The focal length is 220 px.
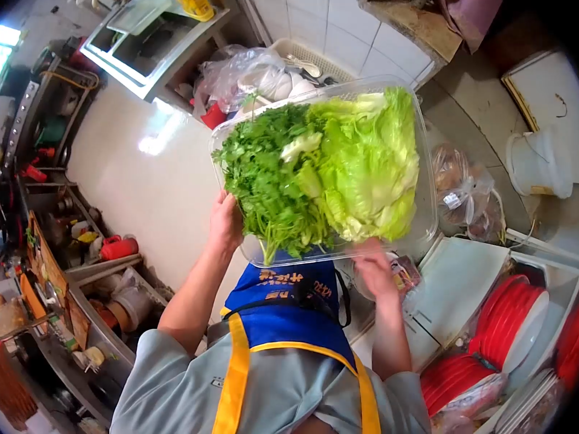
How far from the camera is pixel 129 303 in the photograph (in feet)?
3.40

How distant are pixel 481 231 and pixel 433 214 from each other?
633mm

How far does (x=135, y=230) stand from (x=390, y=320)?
188.4cm

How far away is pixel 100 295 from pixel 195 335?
130.8 centimetres

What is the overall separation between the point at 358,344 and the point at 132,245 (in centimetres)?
160.5

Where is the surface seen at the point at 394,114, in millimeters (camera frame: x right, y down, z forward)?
(149, -145, 264)

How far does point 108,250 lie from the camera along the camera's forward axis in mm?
1120

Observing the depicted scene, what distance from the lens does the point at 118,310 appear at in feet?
3.18

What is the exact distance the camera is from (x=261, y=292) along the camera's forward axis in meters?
0.49

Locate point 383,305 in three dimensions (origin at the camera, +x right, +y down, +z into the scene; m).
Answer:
(0.196, 0.177, 0.399)

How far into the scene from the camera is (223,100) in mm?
701

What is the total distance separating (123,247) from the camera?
1216 mm

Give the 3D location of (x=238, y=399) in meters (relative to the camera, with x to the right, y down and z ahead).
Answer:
(-0.048, 0.184, 0.163)

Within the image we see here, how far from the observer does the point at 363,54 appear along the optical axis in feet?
1.72

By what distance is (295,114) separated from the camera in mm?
326

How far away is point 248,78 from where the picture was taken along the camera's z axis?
69.2cm
